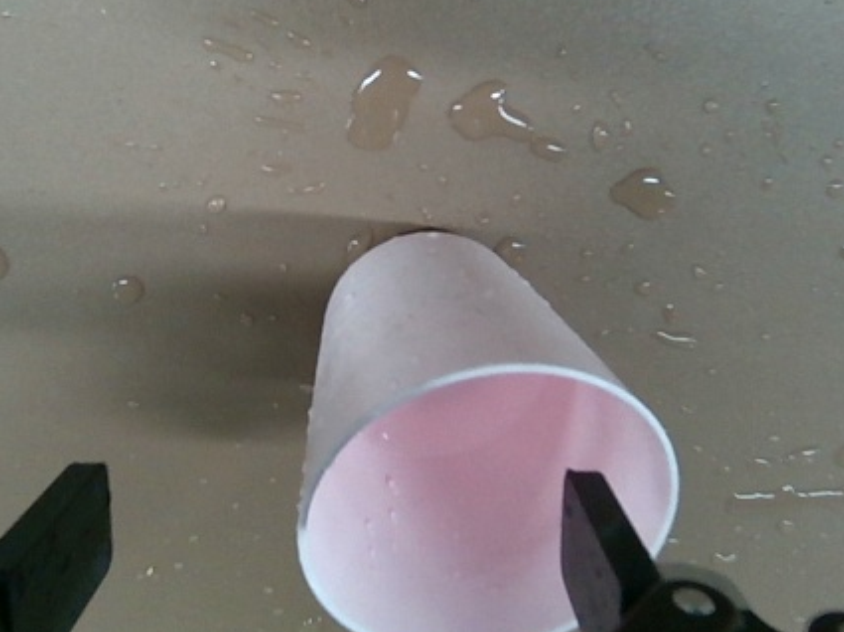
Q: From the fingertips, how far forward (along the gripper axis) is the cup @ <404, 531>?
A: 2.7 cm
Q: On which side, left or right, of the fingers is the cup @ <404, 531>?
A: right
